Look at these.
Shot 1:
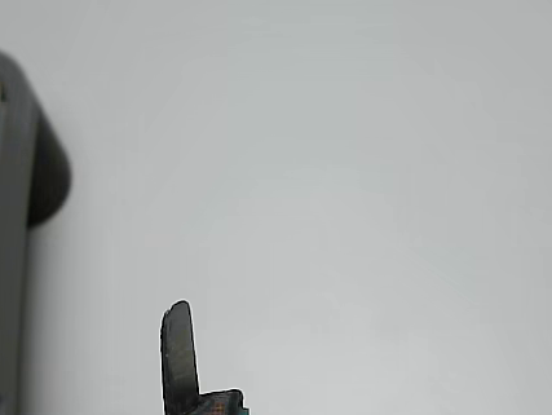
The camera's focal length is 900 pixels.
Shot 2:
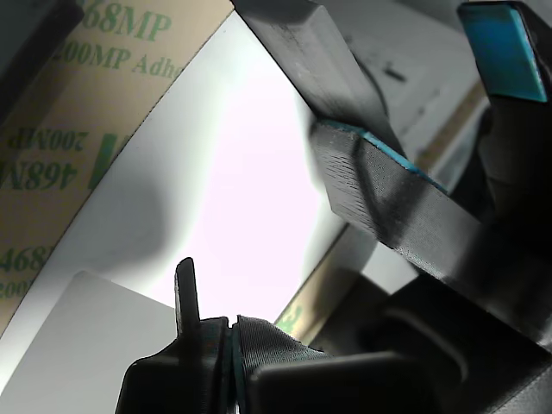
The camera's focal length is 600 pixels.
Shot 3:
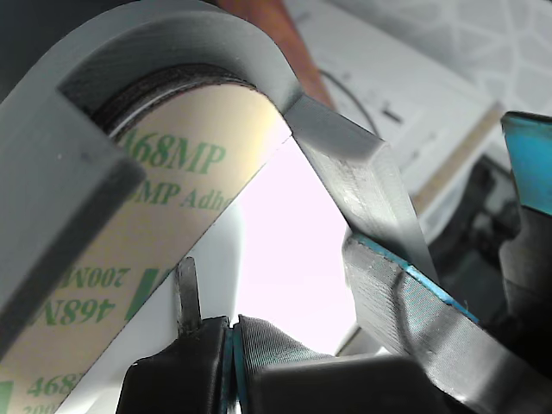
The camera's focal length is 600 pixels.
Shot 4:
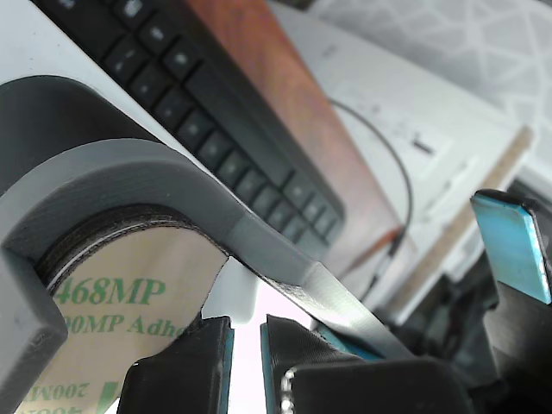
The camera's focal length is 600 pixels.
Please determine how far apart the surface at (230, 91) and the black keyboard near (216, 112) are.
approx. 2.4 cm
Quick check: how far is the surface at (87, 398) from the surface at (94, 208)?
approx. 4.0 cm
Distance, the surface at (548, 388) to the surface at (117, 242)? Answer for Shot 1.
approx. 16.4 cm
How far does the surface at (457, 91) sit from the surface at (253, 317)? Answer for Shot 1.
approx. 11.8 cm
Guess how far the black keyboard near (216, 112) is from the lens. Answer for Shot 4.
approx. 53.1 cm
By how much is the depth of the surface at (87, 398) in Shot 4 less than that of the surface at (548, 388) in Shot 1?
17.2 cm
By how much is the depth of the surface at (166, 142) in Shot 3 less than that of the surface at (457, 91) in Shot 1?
25.0 cm
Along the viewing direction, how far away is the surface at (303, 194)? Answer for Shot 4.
approx. 68.9 cm
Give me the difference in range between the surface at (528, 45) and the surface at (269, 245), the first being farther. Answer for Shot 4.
approx. 186.1 cm
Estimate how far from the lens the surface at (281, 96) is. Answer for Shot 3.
approx. 11.2 cm
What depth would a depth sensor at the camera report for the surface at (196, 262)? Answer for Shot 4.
approx. 11.2 cm
